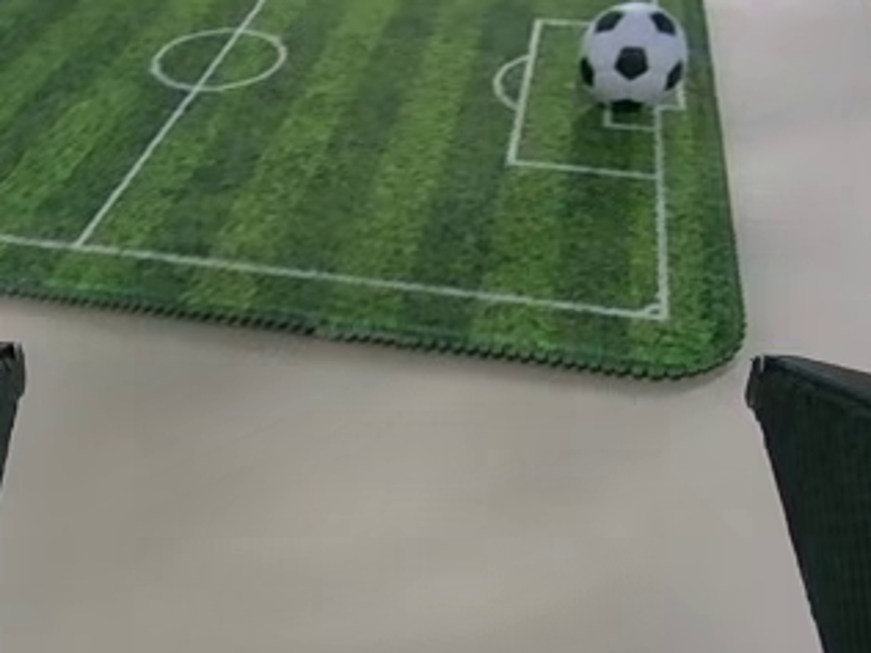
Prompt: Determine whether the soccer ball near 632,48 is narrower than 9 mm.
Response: Nope

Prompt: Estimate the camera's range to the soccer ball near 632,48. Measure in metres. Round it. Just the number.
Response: 0.22

